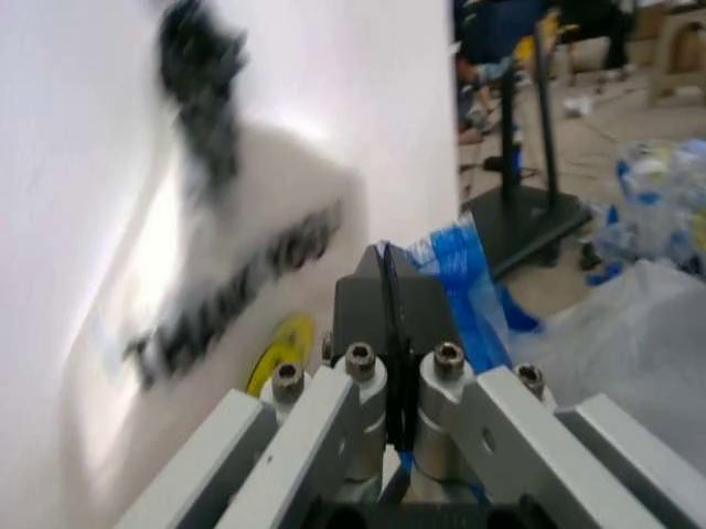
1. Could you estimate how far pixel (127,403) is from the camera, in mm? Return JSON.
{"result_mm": 260}
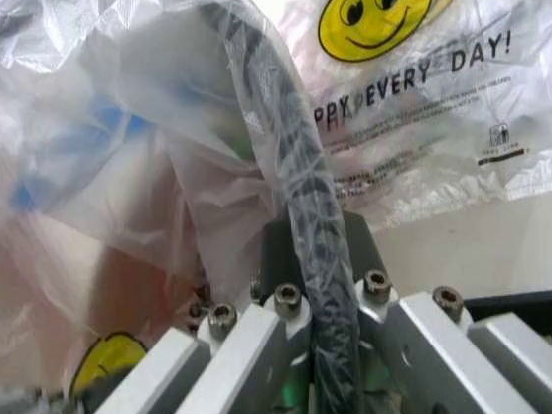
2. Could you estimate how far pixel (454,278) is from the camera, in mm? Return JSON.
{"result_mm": 410}
